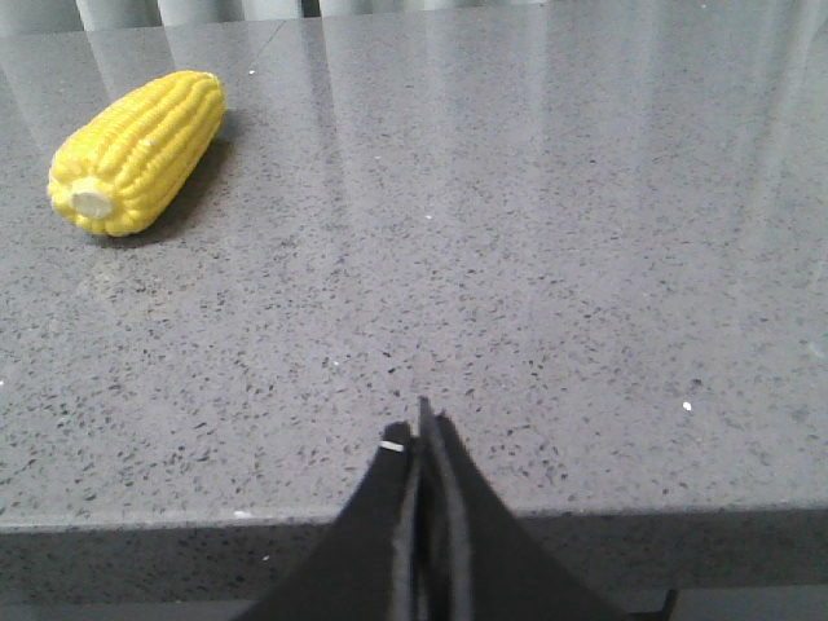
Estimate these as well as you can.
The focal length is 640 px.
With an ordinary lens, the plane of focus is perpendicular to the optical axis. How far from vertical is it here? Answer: Approximately 36°
